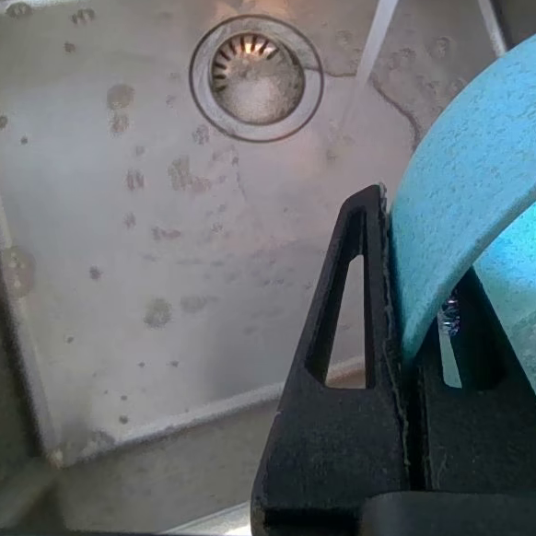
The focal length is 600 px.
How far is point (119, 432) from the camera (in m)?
0.46
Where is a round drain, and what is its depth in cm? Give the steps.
Location: (256, 81)
Opposite edges: (190, 78), (321, 78)
Span in pixels = 321 - 190 = 131 px
Physical span ≈ 11.3 cm
Depth = focal length * physical span / span in pixels = 600 * 11.3 / 131 = 51.8 cm
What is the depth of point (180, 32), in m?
0.51
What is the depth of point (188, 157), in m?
0.49
